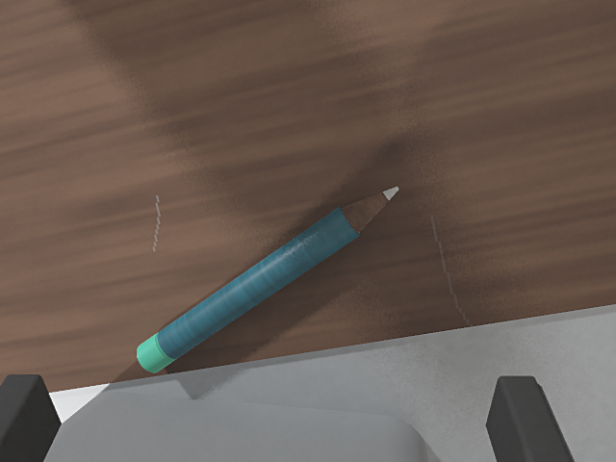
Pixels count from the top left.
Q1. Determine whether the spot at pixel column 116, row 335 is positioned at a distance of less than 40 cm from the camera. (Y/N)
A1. Y

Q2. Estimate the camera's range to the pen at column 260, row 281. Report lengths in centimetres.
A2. 15.2 cm

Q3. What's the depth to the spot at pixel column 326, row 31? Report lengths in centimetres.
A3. 14.9 cm

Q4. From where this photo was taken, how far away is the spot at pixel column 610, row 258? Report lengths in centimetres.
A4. 14.6 cm

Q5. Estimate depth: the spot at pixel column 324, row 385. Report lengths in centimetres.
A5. 16.6 cm

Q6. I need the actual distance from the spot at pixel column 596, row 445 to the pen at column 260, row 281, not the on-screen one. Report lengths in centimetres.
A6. 11.0 cm

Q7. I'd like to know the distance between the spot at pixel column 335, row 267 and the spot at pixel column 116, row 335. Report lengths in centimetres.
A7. 7.5 cm

